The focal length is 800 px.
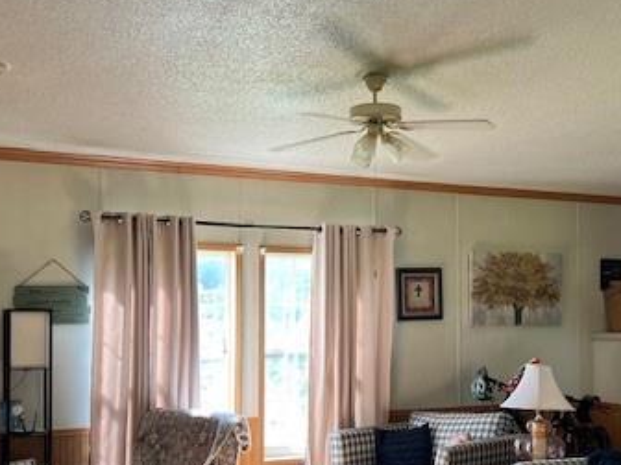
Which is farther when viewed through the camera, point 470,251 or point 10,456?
point 470,251

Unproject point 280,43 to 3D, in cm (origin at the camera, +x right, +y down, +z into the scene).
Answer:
(-12, -75, 329)

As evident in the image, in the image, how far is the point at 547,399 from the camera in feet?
14.6

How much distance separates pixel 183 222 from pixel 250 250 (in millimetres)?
528

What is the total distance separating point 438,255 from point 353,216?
76cm

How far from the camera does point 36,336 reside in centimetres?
482

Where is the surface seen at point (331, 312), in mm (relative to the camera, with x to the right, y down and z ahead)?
(151, 566, 5598)

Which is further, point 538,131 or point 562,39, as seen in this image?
point 538,131

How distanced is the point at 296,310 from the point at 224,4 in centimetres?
313

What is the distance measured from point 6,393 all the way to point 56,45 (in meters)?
2.30

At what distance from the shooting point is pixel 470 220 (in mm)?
6293

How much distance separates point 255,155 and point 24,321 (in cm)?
175

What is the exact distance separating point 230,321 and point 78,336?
39.5 inches

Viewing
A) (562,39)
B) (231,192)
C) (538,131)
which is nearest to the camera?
(562,39)

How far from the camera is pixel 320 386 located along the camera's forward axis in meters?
5.53

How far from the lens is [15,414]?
15.6ft

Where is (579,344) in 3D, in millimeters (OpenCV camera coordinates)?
(2262, 939, 6587)

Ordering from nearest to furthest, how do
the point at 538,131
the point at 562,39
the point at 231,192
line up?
1. the point at 562,39
2. the point at 538,131
3. the point at 231,192

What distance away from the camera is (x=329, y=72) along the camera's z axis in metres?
3.63

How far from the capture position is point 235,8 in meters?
2.97

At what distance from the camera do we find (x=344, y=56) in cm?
342

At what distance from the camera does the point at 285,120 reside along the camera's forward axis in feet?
14.6

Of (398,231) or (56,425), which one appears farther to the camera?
(398,231)
